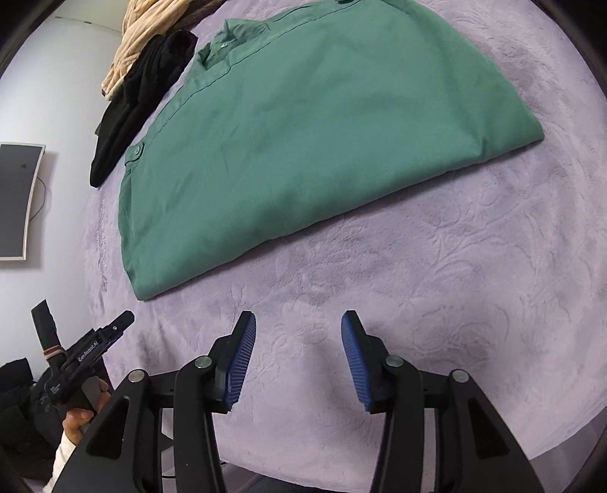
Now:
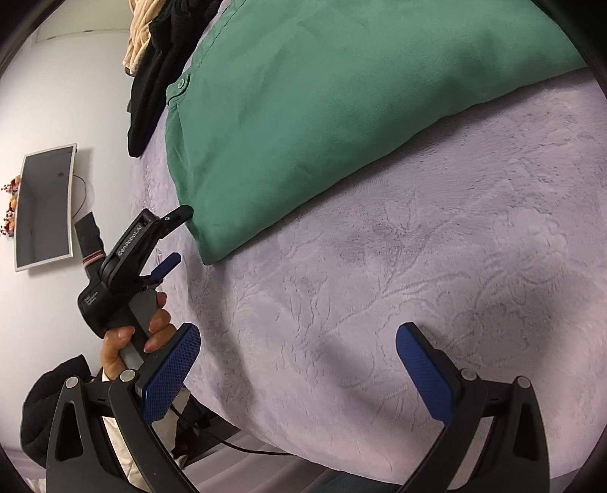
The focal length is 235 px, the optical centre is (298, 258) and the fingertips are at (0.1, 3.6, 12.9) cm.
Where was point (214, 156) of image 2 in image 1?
[149, 227]
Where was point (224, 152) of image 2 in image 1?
[155, 227]
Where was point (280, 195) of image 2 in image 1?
[189, 266]
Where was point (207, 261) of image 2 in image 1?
[140, 298]
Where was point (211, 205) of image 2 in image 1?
[145, 261]
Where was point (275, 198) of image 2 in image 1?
[186, 267]
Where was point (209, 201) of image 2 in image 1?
[143, 258]
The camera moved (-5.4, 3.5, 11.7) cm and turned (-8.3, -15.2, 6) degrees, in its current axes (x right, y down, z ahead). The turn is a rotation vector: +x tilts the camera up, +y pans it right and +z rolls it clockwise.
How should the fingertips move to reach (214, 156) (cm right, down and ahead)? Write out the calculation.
Match in image 1: (149, 227)
Lens distortion: too large to triangulate
Depth ≈ 21.7 cm
Right of the camera ≈ -8.7 cm
Down from the camera ≈ -10.6 cm
Offset = (right, down, depth) - fingertips = (-8.7, -10.6, 21.7) - (0.1, 3.6, 12.9) = (-8.8, -14.2, 8.8) cm
Is that point where the fingertips would close? no
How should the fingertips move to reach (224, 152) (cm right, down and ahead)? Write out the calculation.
Match in image 1: (155, 227)
Lens distortion: too large to triangulate
Depth ≈ 20.2 cm
Right of the camera ≈ -7.1 cm
Down from the camera ≈ -10.2 cm
Offset = (right, down, depth) - fingertips = (-7.1, -10.2, 20.2) - (0.1, 3.6, 12.9) = (-7.2, -13.8, 7.3) cm
Is that point where the fingertips would close? no
